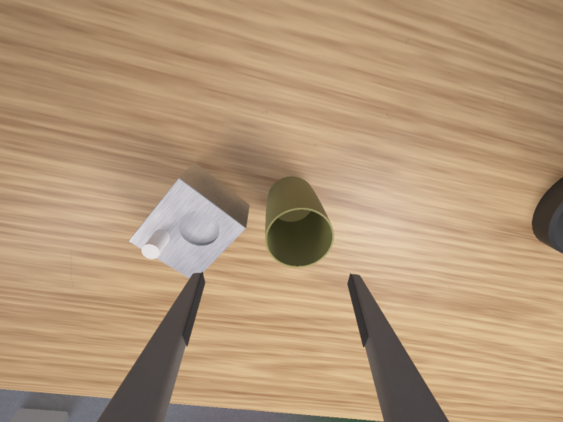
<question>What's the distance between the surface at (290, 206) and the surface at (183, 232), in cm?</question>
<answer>9.1 cm.</answer>
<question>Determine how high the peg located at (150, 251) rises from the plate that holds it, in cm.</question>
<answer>2.1 cm.</answer>
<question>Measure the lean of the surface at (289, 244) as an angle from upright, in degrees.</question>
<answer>1 degree.</answer>
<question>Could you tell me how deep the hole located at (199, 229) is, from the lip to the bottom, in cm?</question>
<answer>0.4 cm.</answer>
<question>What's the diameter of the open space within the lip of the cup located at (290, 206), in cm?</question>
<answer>4.4 cm.</answer>
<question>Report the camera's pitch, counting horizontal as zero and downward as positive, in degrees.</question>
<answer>65 degrees.</answer>
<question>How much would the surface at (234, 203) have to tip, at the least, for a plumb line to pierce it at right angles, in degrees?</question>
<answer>90 degrees.</answer>
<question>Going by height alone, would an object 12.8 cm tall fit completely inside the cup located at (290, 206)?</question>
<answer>Nope.</answer>
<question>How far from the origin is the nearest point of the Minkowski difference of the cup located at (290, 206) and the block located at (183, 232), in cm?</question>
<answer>1.5 cm.</answer>
